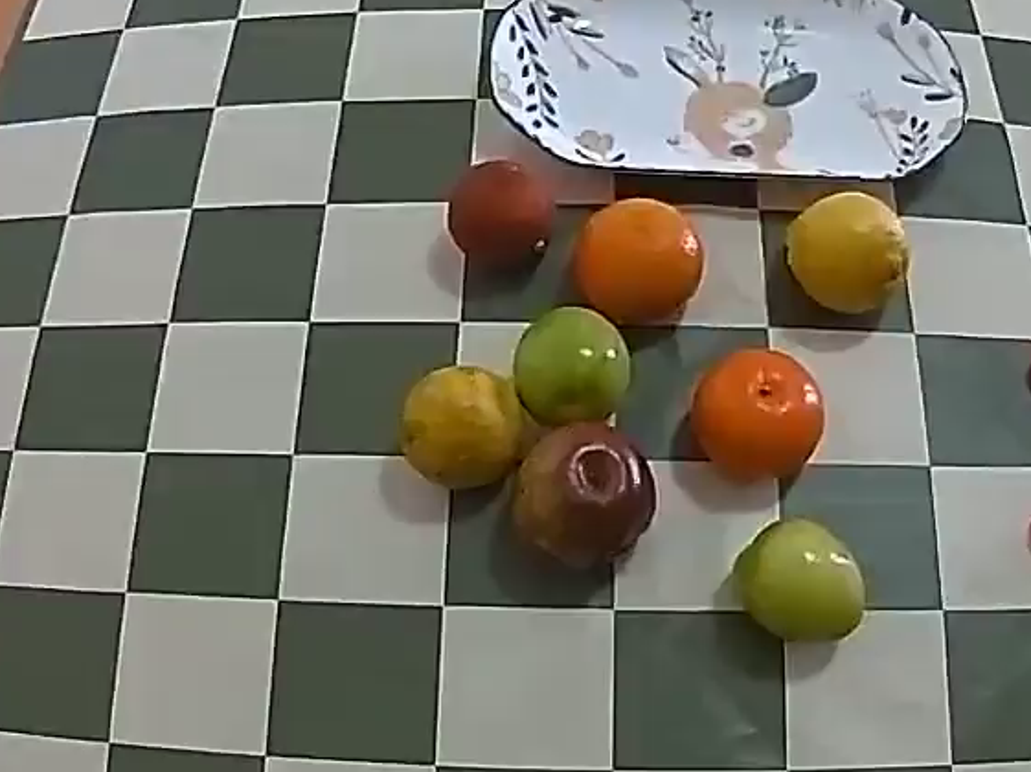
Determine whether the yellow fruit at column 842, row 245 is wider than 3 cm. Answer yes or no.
yes
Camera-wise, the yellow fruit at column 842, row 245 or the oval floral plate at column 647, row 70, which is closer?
yellow fruit
